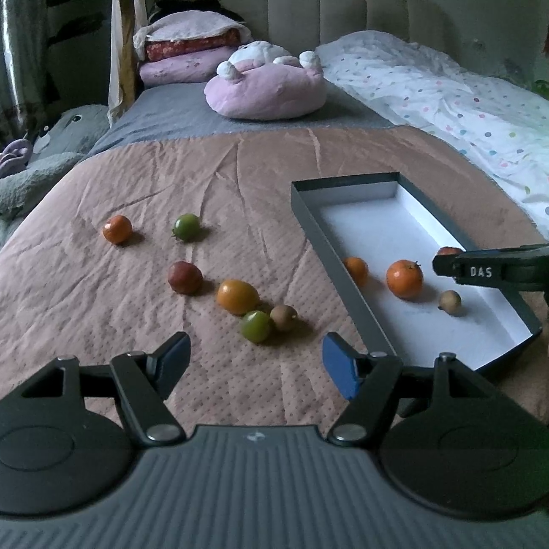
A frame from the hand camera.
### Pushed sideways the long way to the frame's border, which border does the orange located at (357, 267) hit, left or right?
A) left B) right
A) left

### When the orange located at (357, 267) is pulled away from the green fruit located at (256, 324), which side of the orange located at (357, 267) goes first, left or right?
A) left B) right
B) right

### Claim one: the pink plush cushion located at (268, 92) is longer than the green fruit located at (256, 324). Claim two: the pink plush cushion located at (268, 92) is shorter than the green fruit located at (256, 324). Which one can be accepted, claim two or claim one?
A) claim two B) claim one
B) claim one

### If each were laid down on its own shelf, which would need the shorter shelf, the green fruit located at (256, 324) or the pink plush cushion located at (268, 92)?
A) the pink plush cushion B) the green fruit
B) the green fruit

